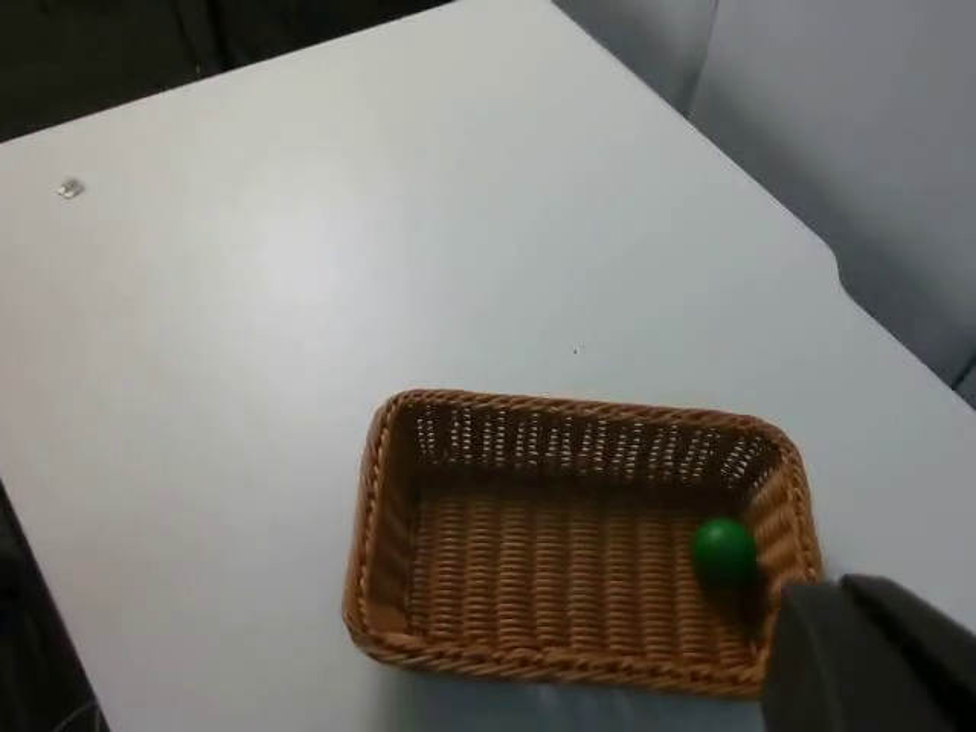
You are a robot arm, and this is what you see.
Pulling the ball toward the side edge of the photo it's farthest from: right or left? left
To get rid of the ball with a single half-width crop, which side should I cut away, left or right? right
